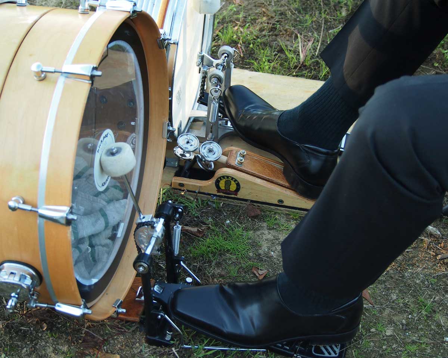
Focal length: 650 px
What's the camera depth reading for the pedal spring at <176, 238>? 104.6 centimeters
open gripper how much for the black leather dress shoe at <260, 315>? 10.5 centimeters
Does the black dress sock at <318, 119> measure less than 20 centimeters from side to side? Yes
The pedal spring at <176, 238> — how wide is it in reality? 1.2 centimeters
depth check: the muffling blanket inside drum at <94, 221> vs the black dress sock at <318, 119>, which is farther The black dress sock
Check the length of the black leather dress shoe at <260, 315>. 28.8 centimeters
